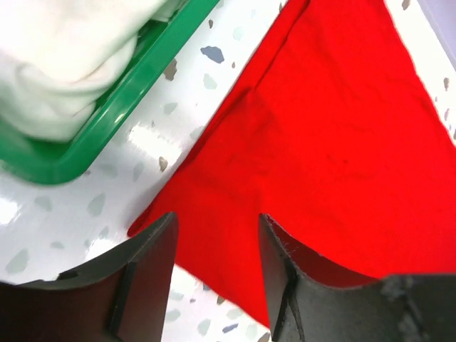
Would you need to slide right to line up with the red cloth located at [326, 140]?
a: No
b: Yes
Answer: b
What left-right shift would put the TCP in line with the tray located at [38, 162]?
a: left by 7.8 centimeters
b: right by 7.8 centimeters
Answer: a
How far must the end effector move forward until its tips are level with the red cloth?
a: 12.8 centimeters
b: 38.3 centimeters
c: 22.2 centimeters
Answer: a
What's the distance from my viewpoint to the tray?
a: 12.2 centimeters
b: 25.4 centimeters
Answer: a
